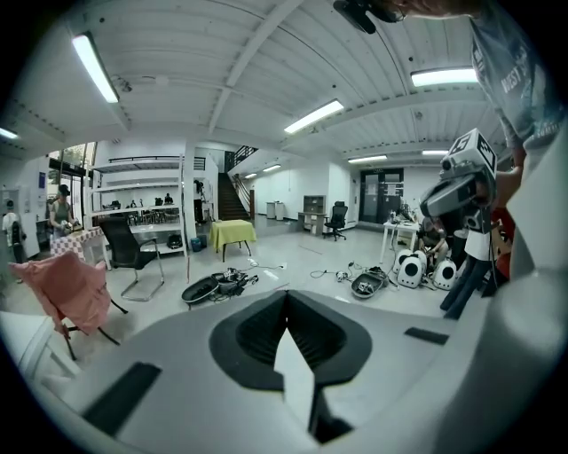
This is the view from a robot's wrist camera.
Relative to the camera, the spot at pixel column 291, row 254 sits at a depth of 8.8 ft.
The spot at pixel column 268, row 254 lies at a distance from the spot at pixel column 291, row 204 of about 9.7 ft.
Taking depth into account, the spot at pixel column 208, row 228 and the spot at pixel column 285, row 265 are 8.9 ft apart.
Of the two, the spot at pixel column 291, row 204 and the spot at pixel column 208, row 228, the farther is the spot at pixel column 291, row 204.
Depth-wise, of the spot at pixel column 344, row 191 and the spot at pixel column 243, row 132, the nearer is the spot at pixel column 243, row 132.
The spot at pixel column 344, row 191 and the spot at pixel column 291, row 254 sit about 10.6 ft from each other.
